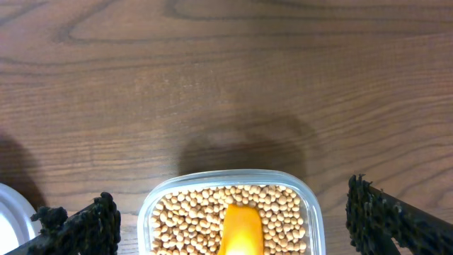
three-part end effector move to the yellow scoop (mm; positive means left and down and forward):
-15, 88, 65
